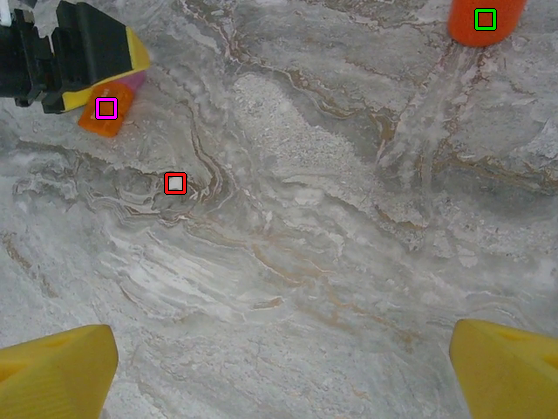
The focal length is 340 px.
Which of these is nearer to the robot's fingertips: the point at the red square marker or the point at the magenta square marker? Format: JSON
{"answer": "point at the red square marker"}

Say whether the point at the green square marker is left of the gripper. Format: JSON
{"answer": false}

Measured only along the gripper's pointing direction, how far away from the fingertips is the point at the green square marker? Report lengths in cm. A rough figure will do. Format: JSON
{"answer_cm": 22}

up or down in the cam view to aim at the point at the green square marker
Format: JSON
{"answer": "up"}

